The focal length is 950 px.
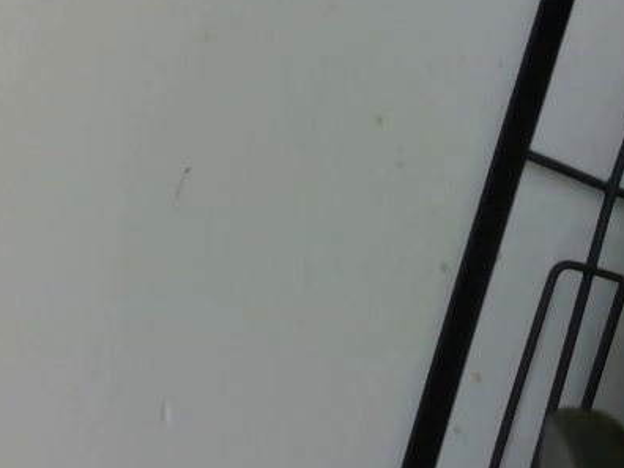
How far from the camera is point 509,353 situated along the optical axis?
0.39 meters

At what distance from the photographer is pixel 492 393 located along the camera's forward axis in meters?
0.39

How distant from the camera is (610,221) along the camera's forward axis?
40.9 cm

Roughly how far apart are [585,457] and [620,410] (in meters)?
0.34

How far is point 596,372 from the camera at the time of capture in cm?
41.0

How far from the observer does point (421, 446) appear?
0.37 m

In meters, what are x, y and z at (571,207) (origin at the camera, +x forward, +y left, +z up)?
(0.393, -0.106, 0.011)

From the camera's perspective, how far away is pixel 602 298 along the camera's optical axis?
0.41m

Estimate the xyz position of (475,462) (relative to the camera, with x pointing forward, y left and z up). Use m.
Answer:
(0.391, -0.066, -0.093)

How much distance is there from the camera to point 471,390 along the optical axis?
1.264ft

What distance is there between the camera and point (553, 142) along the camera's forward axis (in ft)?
1.25

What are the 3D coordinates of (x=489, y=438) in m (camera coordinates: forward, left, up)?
(0.393, -0.073, -0.084)

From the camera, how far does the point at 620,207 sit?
0.41m
